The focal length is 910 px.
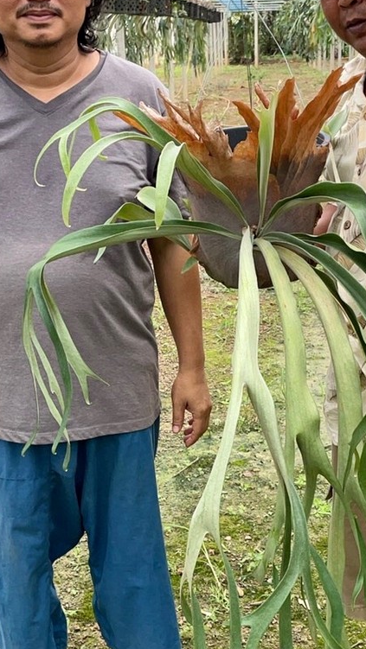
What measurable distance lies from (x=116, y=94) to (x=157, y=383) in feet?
1.42

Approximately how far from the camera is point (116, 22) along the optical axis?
7.87 m

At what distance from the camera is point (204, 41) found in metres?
12.0

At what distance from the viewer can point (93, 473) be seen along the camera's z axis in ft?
4.61

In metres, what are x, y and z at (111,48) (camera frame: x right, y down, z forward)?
(-0.53, -2.09, 7.20)

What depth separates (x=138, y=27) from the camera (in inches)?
320

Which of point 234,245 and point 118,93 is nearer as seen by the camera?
point 234,245

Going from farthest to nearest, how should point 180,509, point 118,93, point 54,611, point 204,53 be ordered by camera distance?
point 204,53 → point 180,509 → point 54,611 → point 118,93

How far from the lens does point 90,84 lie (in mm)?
1316

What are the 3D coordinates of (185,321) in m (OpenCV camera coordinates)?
(0.01, 0.00, 1.43)

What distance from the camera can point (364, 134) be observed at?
1130 mm

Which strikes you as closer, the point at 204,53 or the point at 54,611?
the point at 54,611

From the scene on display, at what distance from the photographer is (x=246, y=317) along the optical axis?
82cm

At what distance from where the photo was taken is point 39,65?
129 centimetres

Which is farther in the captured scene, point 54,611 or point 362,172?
point 54,611

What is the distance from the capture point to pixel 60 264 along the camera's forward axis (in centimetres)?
127

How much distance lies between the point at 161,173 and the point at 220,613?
4.22 ft

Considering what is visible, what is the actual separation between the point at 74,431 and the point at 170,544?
0.90 m

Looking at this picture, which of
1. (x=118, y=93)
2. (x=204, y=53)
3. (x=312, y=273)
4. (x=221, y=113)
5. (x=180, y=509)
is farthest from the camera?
(x=204, y=53)

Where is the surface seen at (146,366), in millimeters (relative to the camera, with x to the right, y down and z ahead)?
(-54, 66, 1391)

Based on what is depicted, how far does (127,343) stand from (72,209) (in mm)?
212

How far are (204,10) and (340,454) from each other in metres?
9.54

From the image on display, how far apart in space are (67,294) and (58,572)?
1.01 m
